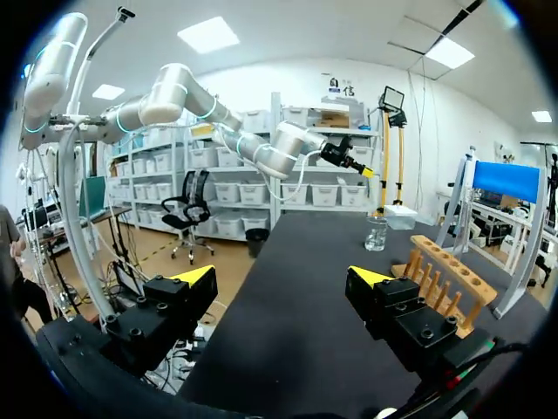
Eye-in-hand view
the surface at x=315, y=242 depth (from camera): 1.7 ft
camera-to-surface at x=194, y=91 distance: 1.5 ft
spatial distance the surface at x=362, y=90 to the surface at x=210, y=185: 7.9 ft
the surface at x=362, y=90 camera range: 6.7 ft
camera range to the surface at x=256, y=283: 1.1 ft
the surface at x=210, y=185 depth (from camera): 7.0 ft
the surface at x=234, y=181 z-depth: 7.7 ft
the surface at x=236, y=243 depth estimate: 7.6 ft
